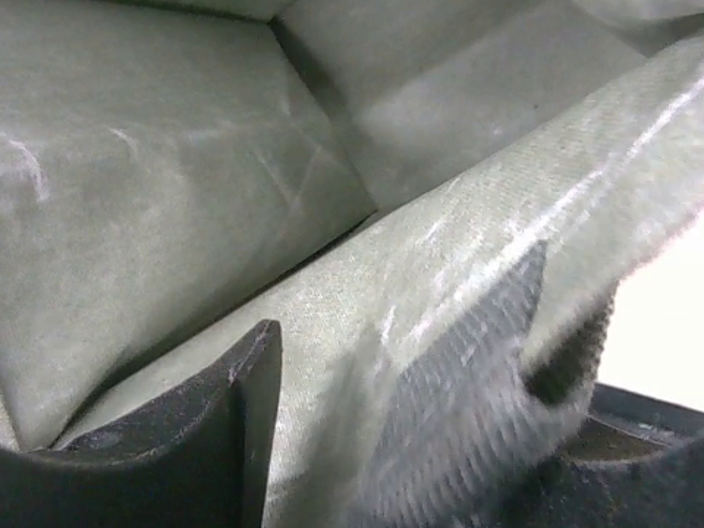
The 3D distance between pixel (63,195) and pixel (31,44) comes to seven centimetres.
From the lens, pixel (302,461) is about thirteen centimetres away.
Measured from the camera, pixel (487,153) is thirty-three centimetres away.
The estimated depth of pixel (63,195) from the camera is seventeen centimetres.
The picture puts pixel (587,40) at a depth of thirty centimetres.
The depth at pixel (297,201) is twenty-seven centimetres.
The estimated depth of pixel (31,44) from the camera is twenty centimetres.
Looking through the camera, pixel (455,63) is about thirty-three centimetres away.
